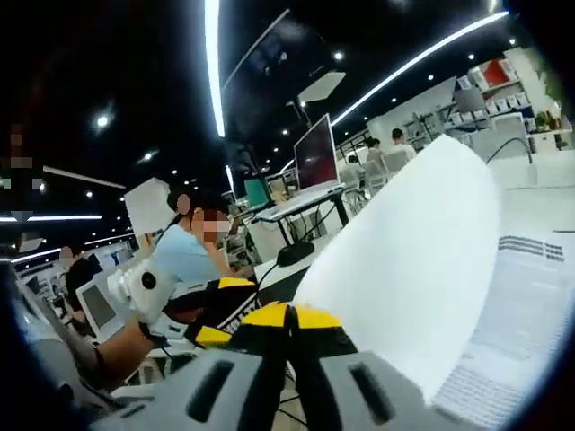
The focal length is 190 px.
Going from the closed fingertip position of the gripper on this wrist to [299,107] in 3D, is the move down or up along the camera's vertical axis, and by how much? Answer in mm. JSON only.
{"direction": "up", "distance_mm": 540}

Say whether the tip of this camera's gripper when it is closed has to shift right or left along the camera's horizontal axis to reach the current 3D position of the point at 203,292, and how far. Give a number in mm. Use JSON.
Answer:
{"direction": "left", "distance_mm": 122}

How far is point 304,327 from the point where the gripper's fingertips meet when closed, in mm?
47

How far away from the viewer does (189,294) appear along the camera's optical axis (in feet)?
0.67

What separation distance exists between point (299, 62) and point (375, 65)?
371.5 centimetres

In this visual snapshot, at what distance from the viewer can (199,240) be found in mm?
676

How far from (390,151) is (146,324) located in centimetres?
304.4

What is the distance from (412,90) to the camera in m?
3.65

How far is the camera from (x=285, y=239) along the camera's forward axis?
1789 millimetres

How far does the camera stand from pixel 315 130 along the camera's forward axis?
0.65 metres

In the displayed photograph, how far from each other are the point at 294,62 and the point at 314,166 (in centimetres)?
42.0

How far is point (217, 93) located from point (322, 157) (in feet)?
7.14

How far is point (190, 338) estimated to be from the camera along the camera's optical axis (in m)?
0.15

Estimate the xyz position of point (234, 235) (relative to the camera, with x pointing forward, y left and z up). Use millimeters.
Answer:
(2403, 749, -247)

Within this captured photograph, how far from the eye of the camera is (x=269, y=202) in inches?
67.48

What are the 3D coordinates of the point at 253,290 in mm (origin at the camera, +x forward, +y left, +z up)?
(215, 46, -90)

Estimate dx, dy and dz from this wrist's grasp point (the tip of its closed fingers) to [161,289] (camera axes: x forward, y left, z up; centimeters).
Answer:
(6.2, 18.2, -4.0)

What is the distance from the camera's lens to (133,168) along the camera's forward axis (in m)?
3.01

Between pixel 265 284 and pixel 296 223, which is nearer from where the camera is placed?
pixel 265 284

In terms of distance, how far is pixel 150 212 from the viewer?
11.710 feet

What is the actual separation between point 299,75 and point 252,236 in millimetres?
1647

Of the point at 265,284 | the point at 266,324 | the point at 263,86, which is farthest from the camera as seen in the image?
the point at 263,86

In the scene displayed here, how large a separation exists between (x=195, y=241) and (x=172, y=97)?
106.69 inches

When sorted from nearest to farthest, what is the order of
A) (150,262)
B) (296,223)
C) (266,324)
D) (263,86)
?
(266,324) < (150,262) < (263,86) < (296,223)

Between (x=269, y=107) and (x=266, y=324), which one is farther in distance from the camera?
(x=269, y=107)

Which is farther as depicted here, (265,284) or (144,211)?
(144,211)

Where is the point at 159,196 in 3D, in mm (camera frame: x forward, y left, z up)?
(3711, 3179, 500)
